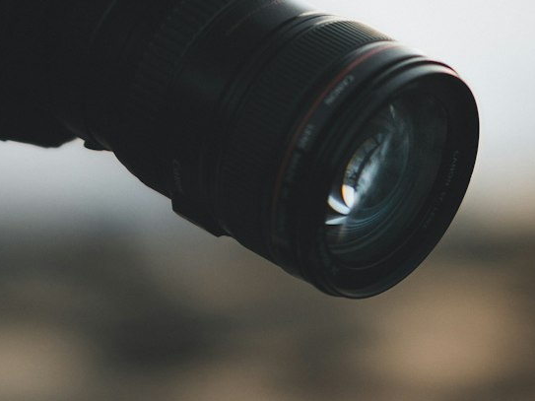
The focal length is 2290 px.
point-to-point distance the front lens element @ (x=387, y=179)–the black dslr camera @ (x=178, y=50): 88 millimetres.
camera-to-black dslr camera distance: 798 millimetres.
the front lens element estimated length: 67 millimetres.
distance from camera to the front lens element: 812 millimetres.
